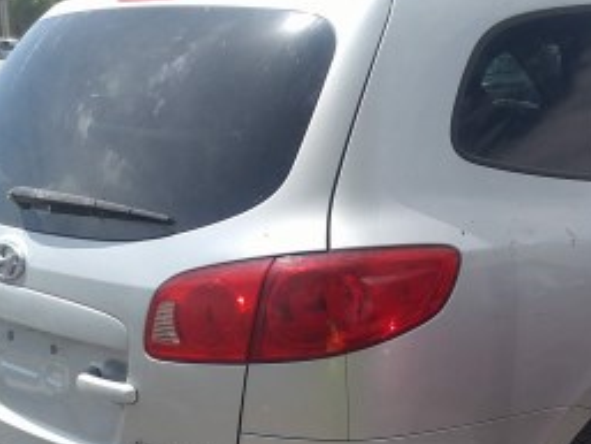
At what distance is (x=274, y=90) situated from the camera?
259cm

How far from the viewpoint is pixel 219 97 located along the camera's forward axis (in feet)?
8.77

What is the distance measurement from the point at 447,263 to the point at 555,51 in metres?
0.80

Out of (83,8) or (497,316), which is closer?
(497,316)

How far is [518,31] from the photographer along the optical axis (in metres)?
2.83

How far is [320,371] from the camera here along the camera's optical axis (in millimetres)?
2297

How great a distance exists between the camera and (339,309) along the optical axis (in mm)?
2308

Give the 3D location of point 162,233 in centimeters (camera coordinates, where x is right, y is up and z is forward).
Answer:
(-28, -3, 256)

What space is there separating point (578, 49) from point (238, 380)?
4.28ft

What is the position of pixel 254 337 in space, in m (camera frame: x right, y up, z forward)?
(-0.08, -0.23, 2.34)

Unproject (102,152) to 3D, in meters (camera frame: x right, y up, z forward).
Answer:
(-0.45, 0.16, 2.83)

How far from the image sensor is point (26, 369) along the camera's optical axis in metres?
2.86

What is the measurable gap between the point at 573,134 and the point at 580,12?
0.36 m

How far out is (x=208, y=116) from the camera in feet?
8.74

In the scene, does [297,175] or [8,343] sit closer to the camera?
[297,175]

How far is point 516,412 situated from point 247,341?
62cm

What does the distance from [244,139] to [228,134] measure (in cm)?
5

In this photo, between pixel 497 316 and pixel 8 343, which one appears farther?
pixel 8 343

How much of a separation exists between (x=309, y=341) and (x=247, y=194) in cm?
37

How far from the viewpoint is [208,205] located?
8.30 feet

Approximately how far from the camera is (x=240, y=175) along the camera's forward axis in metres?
2.53
